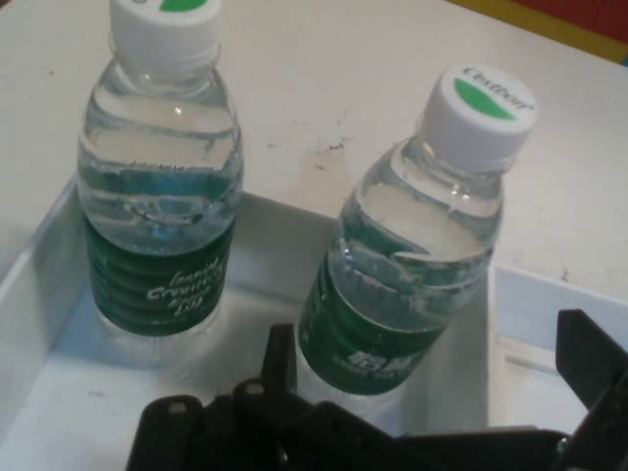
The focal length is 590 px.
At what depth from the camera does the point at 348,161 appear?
1.386 feet

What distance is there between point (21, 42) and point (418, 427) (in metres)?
0.364

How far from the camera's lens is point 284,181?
396 mm

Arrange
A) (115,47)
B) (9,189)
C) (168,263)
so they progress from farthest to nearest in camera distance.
(9,189) > (168,263) > (115,47)

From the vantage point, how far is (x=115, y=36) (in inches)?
6.91

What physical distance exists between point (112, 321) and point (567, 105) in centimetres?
44.4

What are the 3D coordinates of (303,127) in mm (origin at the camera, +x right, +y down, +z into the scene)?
(-8, -79, 434)

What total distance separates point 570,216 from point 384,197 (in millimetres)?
291

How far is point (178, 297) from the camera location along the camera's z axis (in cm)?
24.5

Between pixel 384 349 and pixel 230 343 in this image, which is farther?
pixel 230 343

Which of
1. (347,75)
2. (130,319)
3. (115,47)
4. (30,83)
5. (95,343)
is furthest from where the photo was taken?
(347,75)

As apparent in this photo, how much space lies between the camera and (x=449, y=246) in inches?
7.88

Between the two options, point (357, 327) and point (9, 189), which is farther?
point (9, 189)

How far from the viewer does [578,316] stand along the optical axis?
15.9 centimetres

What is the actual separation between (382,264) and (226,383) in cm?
12.8

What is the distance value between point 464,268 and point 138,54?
12.6 centimetres

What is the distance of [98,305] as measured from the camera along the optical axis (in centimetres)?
26.4

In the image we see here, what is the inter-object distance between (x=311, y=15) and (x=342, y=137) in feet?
0.510

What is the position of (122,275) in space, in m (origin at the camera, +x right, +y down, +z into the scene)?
(-0.075, 0.016, 0.233)

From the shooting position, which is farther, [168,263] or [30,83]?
[30,83]

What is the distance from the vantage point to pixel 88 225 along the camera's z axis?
22.4 cm

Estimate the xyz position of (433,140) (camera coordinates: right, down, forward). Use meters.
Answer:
(0.036, -0.029, 0.181)

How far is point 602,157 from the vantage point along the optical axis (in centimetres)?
49.7
